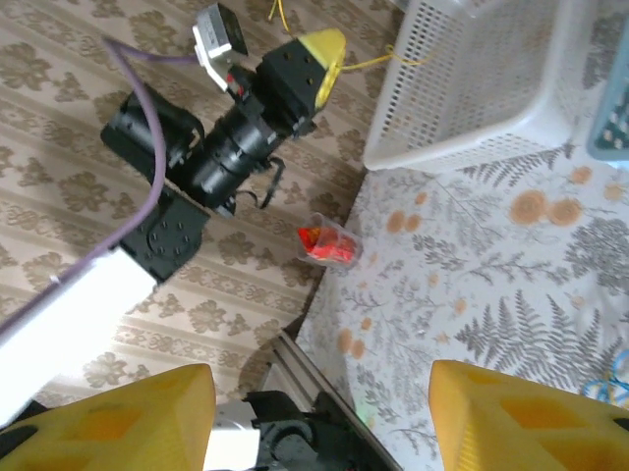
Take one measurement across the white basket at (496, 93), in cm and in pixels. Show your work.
Actual size ≈ 25.0 cm
Edge pixels: (383, 86), (581, 86)
Apparent size = 581 − 383 = 198 px
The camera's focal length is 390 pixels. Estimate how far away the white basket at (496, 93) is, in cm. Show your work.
Distance = focal length × actual size ÷ apparent size = 390 × 25.0 ÷ 198 = 49.2 cm
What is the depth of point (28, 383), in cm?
31.7
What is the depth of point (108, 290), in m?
0.331
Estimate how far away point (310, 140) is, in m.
0.753
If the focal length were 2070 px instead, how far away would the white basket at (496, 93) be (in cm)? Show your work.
Distance = focal length × actual size ÷ apparent size = 2070 × 25.0 ÷ 198 = 261.4 cm
